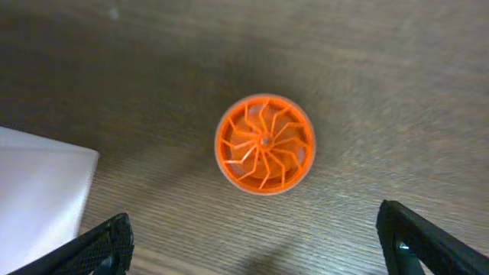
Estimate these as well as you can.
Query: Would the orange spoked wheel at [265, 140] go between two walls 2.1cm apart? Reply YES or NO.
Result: NO
